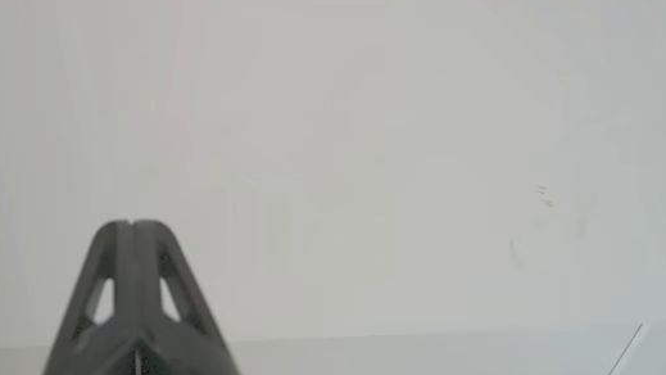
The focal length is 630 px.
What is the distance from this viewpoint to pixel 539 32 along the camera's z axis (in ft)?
1.97

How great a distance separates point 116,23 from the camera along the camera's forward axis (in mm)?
511

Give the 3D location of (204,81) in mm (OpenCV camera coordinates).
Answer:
(-113, -96, 564)

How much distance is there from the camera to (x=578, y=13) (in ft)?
1.95

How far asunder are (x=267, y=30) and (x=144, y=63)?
0.366 feet

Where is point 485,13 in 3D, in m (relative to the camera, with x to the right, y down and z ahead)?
(0.123, -0.147, 0.579)

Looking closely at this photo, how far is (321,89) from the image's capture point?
1.957 ft

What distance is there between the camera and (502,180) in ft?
2.30

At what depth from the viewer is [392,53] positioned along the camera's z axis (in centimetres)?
58.6

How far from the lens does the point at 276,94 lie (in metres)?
0.59

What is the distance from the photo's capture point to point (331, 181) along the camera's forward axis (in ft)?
2.18

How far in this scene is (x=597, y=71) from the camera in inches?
25.00

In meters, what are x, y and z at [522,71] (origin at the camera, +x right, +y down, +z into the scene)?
(0.160, -0.104, 0.622)
